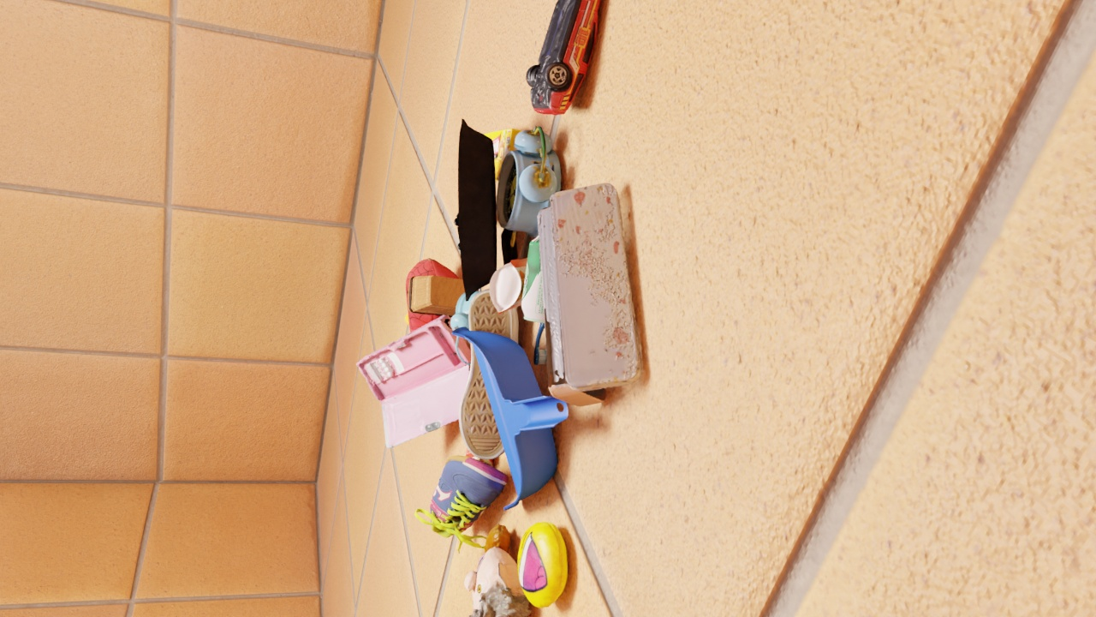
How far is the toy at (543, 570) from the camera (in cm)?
89.5
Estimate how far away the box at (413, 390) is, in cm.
135.4
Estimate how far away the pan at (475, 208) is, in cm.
114.4
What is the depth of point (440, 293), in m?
1.284
